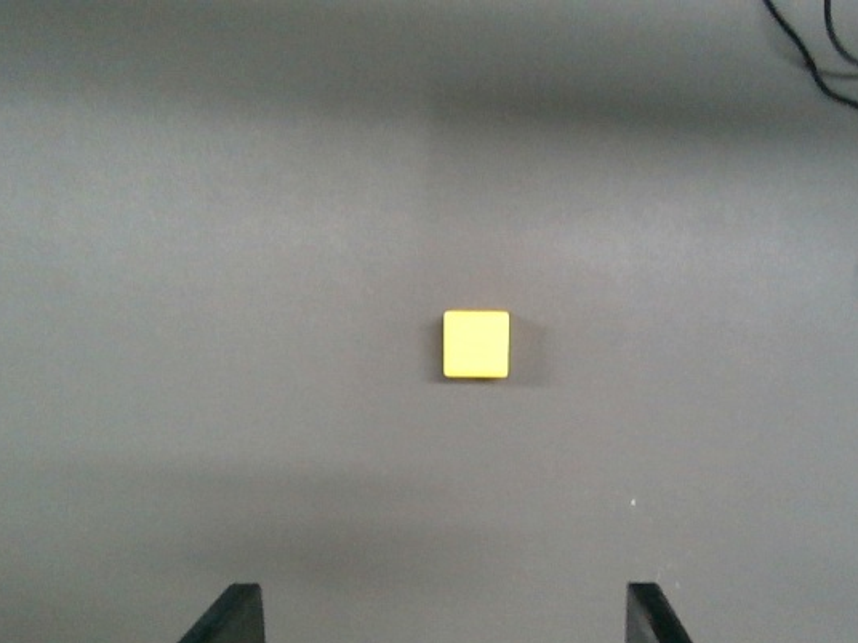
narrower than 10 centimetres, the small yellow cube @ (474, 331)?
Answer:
Yes.
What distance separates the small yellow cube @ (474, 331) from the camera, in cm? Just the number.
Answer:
47.6
